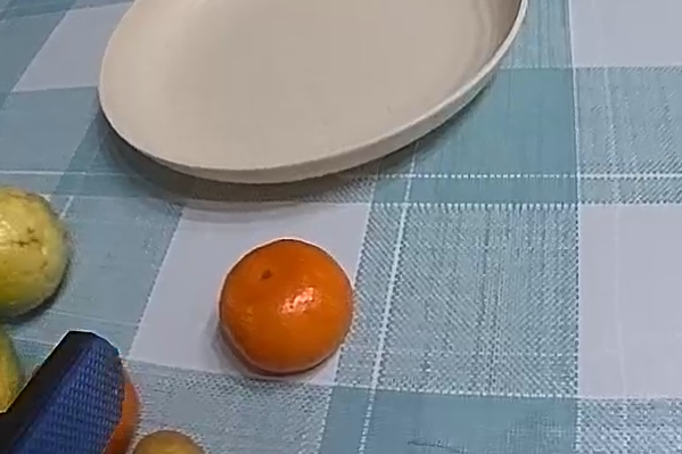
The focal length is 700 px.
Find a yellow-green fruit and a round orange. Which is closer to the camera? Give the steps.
Yellow-green fruit: at (8, 239), depth ≈ 21.6 cm
Round orange: at (286, 296), depth ≈ 19.5 cm
Compare the depths: 19.5 < 21.6
Closer: round orange
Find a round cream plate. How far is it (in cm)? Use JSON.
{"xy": [323, 34], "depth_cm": 31.9}
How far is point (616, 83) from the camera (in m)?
0.274
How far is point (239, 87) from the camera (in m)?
0.303
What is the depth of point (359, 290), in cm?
22.7
